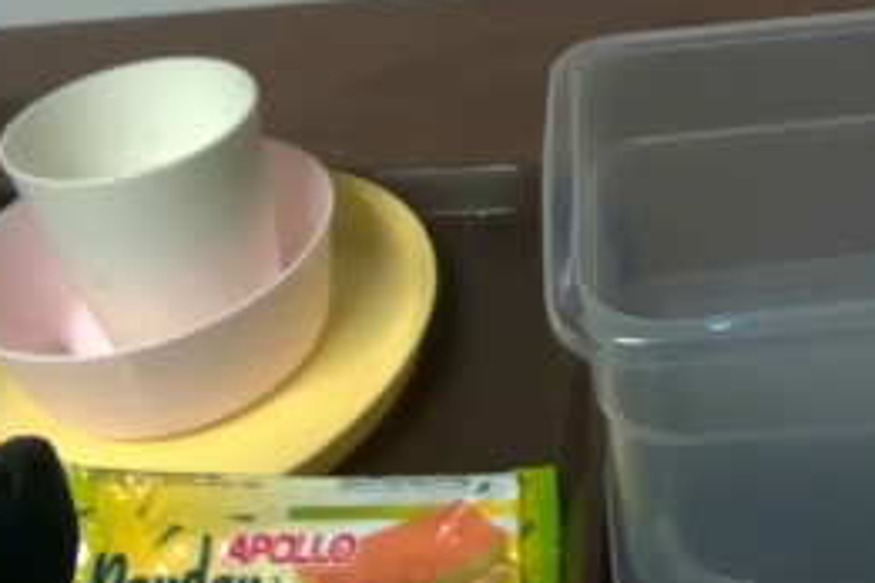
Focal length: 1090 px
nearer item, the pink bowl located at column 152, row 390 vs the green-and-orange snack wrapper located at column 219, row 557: the green-and-orange snack wrapper
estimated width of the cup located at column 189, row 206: 6.9 cm
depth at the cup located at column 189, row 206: 30.3 cm
